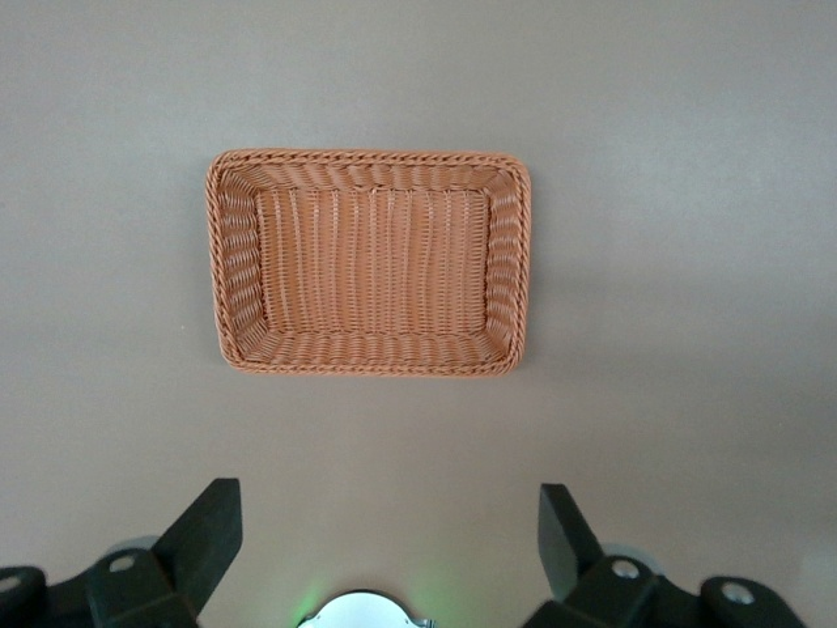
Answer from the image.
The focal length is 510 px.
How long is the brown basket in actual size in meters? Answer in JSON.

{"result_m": 0.343}

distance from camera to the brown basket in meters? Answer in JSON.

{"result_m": 0.611}

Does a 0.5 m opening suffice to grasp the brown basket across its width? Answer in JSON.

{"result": true}

